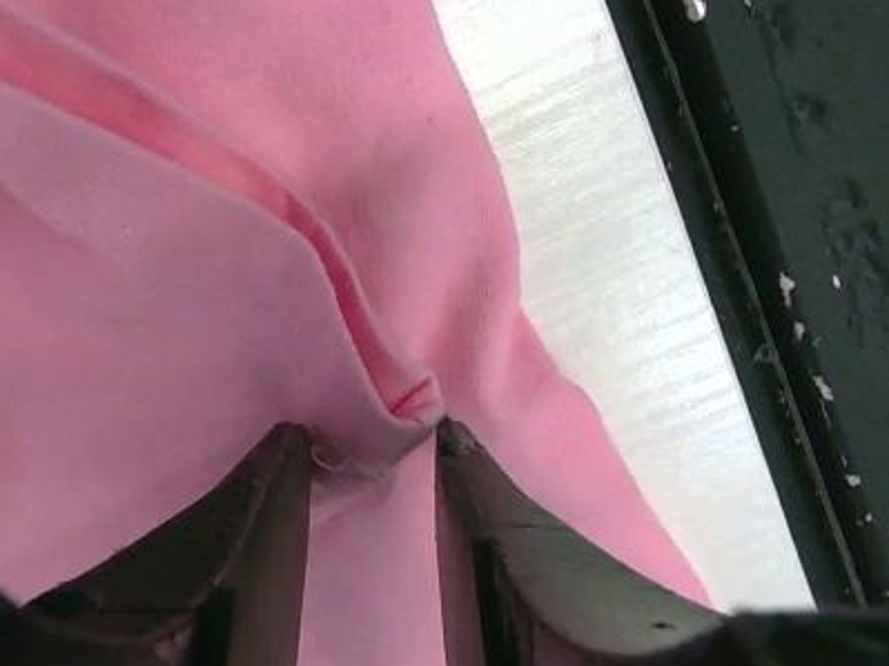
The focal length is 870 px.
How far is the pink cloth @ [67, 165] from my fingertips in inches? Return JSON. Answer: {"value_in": 2.6}
